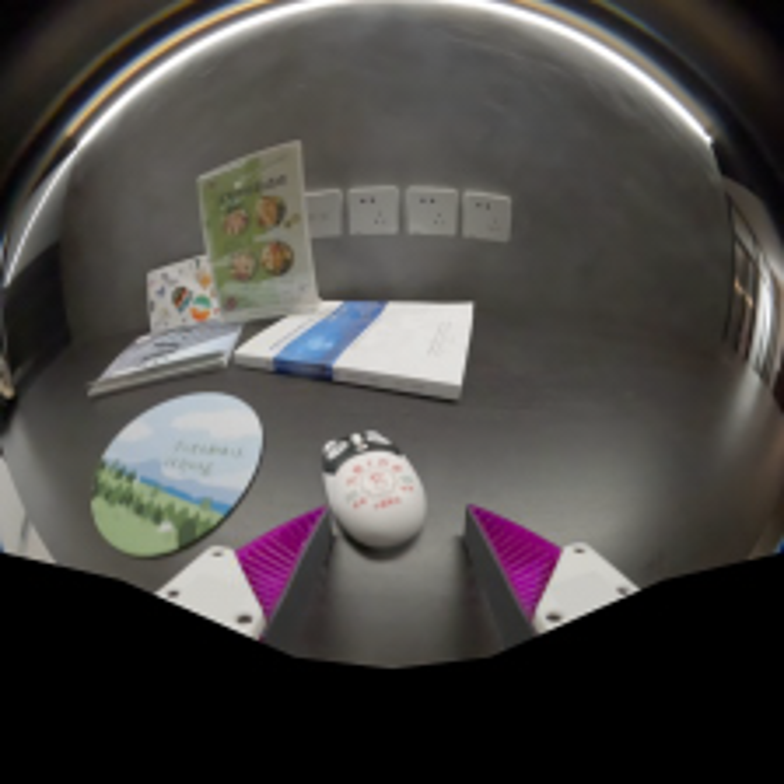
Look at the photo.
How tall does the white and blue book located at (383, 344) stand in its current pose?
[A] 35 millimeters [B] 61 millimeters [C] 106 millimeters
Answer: [A]
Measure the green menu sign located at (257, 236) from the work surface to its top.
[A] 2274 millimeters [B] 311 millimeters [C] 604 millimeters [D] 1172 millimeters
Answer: [B]
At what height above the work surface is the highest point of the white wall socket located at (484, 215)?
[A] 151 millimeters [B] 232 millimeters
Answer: [B]
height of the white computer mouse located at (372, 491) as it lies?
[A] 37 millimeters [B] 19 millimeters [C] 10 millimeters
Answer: [A]
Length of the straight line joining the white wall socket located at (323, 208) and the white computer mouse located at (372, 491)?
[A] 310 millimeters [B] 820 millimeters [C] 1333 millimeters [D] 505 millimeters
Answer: [D]
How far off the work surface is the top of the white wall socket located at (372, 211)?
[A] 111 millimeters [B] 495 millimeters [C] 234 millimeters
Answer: [C]
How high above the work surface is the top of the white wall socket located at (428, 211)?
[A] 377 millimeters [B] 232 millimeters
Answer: [B]
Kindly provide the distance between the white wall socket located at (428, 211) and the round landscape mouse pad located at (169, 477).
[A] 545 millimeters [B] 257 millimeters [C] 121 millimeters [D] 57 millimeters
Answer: [A]
